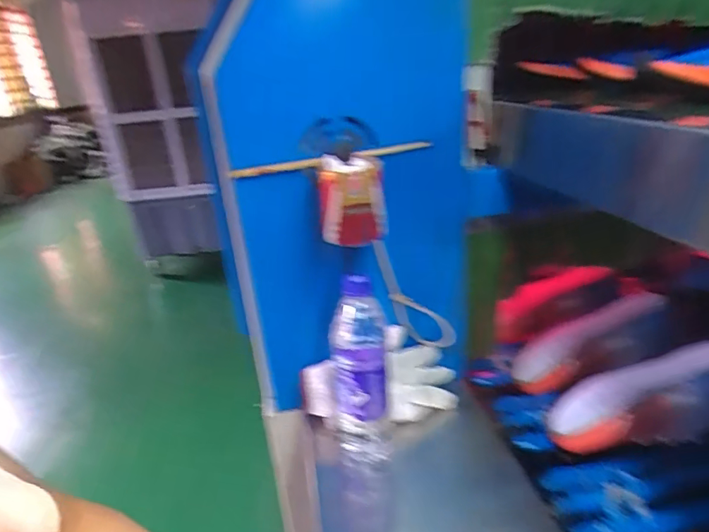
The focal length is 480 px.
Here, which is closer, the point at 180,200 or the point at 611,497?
the point at 611,497

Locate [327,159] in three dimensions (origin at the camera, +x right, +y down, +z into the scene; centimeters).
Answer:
(-2.9, -11.6, 52.3)

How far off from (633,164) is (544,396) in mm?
327

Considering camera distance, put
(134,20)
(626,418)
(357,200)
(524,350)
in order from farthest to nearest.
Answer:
1. (134,20)
2. (524,350)
3. (626,418)
4. (357,200)

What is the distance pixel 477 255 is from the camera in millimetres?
682

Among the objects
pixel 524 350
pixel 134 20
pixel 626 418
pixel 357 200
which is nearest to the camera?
pixel 357 200

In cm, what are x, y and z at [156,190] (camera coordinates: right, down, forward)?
(-107.0, -40.7, 260.2)

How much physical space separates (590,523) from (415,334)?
28.7 cm

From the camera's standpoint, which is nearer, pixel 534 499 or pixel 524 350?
pixel 534 499

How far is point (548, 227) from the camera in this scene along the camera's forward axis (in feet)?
2.077

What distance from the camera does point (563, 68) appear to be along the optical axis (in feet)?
2.195

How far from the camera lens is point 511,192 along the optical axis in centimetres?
60.4

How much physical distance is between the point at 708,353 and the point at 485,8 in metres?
0.507

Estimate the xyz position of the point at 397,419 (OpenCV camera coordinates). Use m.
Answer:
(0.056, 0.199, 0.624)

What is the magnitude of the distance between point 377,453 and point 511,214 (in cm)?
34.1

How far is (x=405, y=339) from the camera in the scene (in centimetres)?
65.4

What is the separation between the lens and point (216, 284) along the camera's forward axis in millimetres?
2588

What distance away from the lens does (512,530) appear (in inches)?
18.90

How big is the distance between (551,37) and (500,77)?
0.286ft

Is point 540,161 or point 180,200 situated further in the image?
point 180,200

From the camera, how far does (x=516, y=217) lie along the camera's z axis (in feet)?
2.044

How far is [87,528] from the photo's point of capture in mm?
355

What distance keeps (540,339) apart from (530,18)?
1.515ft
